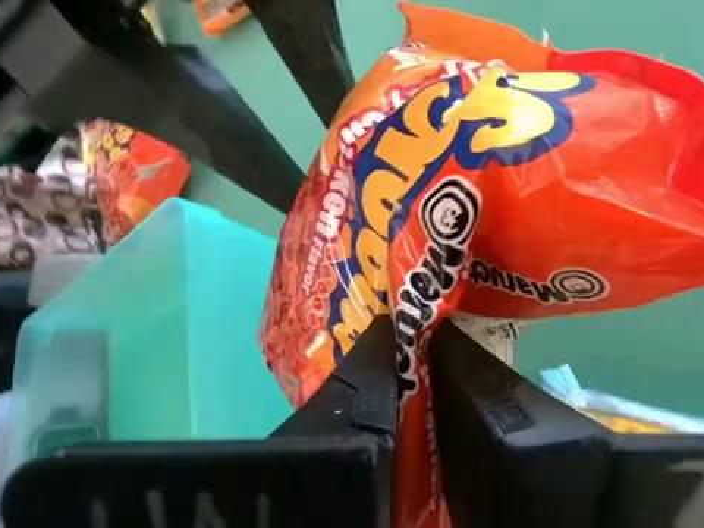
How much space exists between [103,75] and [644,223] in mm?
116

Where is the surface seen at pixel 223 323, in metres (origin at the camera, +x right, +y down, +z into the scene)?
(-0.055, 0.026, 0.210)

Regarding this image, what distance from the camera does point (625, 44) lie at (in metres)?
0.164

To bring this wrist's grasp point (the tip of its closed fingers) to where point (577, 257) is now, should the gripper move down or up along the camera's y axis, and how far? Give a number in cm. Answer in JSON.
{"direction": "up", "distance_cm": 2.0}

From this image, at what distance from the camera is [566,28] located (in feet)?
0.593

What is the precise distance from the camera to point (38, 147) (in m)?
0.158

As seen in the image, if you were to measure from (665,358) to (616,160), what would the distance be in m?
0.095

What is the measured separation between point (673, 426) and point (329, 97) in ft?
0.410

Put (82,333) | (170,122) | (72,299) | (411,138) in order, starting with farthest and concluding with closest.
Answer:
(82,333) → (72,299) → (170,122) → (411,138)

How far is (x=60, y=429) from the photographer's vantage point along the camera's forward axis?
37.3 cm

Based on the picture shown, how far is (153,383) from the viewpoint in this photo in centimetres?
34.8

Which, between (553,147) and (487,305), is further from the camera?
(487,305)

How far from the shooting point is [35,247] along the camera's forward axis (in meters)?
2.178

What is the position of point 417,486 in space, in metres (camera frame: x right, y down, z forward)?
(0.012, 0.039, 0.084)

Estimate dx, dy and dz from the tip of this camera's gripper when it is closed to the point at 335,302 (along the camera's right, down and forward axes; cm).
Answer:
(-2.0, -1.0, 0.3)

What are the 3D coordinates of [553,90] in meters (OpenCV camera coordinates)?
(0.035, -0.030, 0.082)

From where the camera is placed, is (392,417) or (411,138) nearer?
(392,417)

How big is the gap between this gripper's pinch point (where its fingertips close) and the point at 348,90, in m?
0.067

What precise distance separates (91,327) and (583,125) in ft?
1.337

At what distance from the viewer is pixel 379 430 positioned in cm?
6.1

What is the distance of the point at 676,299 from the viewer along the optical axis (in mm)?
141

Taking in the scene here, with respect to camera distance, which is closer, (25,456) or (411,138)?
(411,138)

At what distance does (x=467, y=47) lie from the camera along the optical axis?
10.8 centimetres

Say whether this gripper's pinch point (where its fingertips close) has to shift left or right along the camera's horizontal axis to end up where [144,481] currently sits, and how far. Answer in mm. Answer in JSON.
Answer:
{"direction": "left", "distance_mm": 31}

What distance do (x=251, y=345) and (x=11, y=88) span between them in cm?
13.0

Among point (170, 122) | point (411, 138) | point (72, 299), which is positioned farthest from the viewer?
point (72, 299)

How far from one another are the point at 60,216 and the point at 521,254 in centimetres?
257.5
